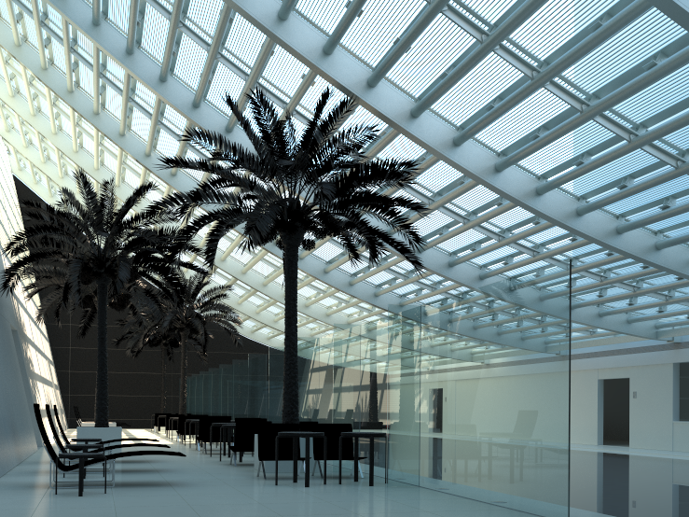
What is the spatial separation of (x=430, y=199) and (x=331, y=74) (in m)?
4.67

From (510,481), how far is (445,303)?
293cm

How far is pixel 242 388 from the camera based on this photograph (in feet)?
82.4

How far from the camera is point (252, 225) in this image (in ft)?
43.5

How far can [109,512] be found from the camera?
8223mm

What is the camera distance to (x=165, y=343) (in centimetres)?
4019

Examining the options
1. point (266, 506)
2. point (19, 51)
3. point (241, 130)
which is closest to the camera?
point (266, 506)

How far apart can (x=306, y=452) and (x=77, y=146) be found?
23.0 metres

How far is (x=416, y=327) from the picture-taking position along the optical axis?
11.9 metres

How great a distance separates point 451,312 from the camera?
10.9m

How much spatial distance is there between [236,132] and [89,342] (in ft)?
83.1

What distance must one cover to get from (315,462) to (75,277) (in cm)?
789

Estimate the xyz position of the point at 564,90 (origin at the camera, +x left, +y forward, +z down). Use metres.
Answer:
(-3.39, 13.15, -2.54)

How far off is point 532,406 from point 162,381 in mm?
33889

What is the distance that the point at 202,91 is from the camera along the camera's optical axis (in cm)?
1980

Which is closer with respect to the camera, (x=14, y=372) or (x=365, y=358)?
(x=365, y=358)

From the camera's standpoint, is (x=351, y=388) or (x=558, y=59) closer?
(x=558, y=59)

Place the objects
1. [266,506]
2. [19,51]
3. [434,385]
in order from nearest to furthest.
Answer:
[266,506] < [434,385] < [19,51]

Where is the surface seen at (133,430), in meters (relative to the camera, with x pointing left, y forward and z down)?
(10.29, 38.87, 8.32)

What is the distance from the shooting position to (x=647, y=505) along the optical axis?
9800 mm

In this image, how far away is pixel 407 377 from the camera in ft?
38.4

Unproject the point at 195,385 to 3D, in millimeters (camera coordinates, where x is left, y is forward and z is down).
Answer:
(6653, 35830, 5634)
